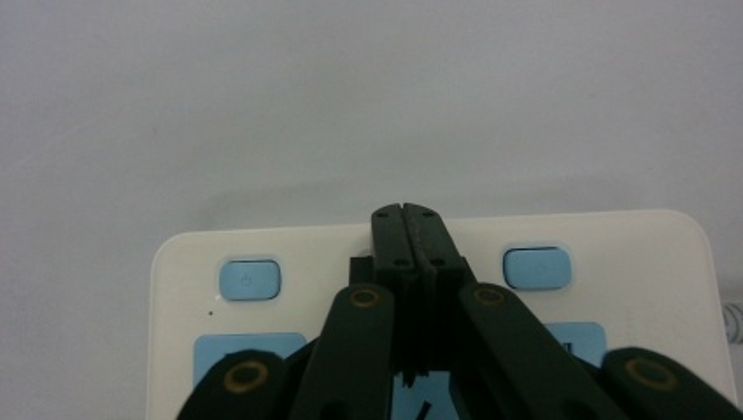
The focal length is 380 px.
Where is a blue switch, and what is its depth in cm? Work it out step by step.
Position in the image: (537, 270)
Opposite edges: (503, 268), (570, 268)
Span in pixels = 570 - 503 = 67 px
Physical span ≈ 1.9 cm
Distance from the camera = focal length * physical span / span in pixels = 380 * 1.9 / 67 = 10.8 cm
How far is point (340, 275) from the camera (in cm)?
11.2
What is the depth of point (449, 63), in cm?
15.7
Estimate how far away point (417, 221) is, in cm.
9.4
